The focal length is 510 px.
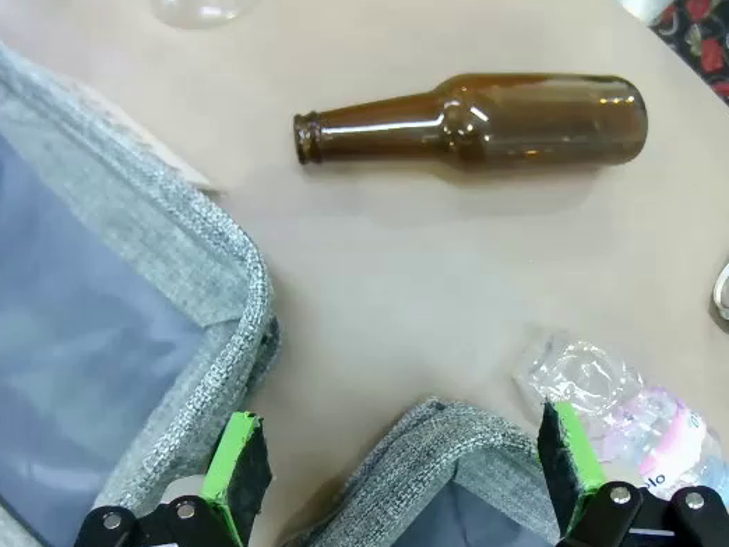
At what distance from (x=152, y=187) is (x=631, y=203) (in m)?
0.275

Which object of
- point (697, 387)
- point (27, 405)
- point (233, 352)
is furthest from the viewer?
point (697, 387)

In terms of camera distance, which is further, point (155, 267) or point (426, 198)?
point (426, 198)

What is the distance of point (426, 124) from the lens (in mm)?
240

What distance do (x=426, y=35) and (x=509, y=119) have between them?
0.316ft

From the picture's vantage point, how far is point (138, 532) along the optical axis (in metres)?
0.088

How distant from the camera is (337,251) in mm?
268

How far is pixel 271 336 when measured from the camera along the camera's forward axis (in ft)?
0.807

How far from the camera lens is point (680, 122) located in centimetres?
30.8

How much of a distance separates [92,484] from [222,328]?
11.6 cm

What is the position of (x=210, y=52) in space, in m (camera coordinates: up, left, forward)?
(0.134, 0.094, 0.278)

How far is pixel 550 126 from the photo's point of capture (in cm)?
24.3

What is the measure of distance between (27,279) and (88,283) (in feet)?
0.135

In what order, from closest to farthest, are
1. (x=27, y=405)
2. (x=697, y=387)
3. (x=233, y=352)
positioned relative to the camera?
1. (x=233, y=352)
2. (x=27, y=405)
3. (x=697, y=387)

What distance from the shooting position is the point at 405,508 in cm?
17.5

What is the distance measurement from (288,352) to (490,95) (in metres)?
0.166

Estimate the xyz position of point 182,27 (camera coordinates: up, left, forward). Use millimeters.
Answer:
(154, 115, 279)

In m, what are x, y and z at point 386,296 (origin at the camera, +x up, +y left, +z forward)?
(-0.012, -0.011, 0.267)

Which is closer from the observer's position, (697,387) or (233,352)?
(233,352)

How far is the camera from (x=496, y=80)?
24.4 centimetres

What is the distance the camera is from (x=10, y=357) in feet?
0.768

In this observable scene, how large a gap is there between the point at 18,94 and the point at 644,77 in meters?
0.402

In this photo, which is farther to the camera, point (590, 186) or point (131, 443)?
point (590, 186)
